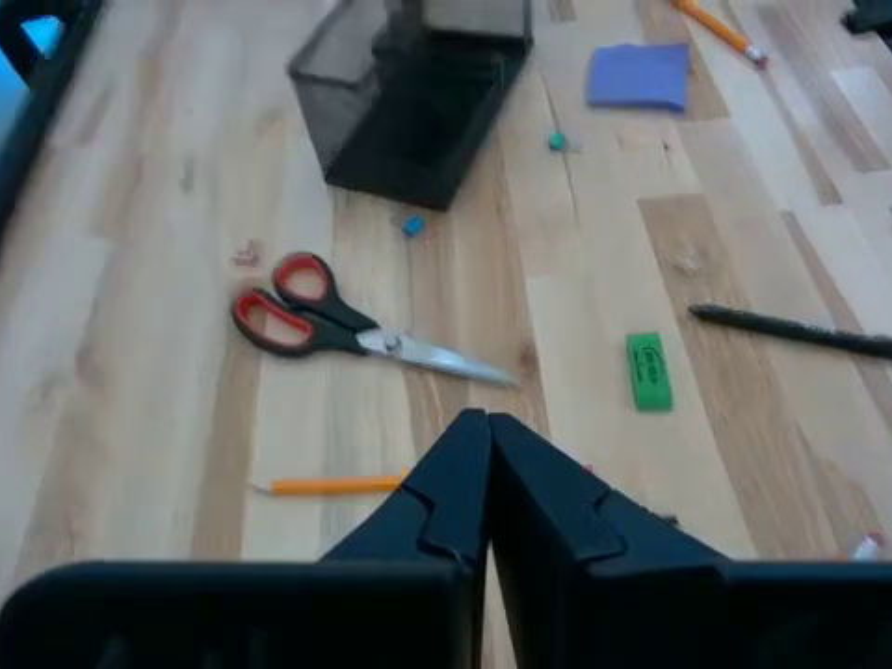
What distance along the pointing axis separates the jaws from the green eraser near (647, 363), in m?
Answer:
0.230
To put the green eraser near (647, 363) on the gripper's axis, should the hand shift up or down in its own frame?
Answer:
down
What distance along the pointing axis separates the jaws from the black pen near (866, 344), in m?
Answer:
0.227
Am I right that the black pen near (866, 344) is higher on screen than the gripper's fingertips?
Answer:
yes
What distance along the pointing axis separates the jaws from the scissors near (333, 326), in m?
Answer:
0.273
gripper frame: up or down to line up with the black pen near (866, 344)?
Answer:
down
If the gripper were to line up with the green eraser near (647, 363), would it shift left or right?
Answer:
right
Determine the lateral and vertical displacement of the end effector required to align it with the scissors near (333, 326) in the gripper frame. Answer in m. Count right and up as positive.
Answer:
(-0.077, -0.070)
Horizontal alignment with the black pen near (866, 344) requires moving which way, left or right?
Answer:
right
